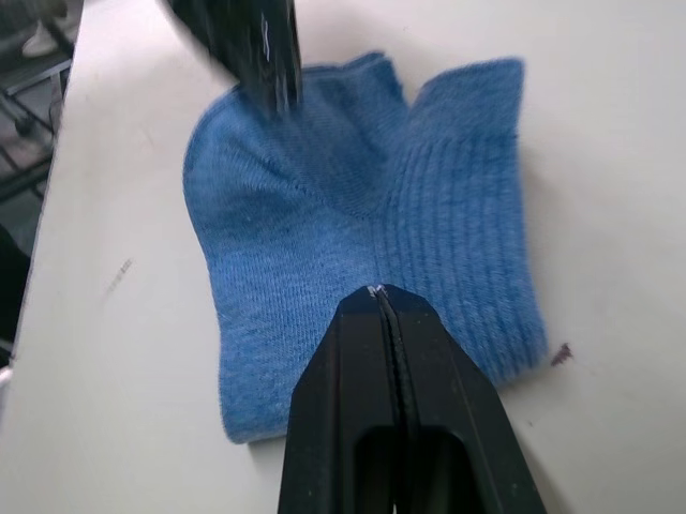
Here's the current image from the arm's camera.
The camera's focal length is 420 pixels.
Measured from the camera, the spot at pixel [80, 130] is 26.4cm away.
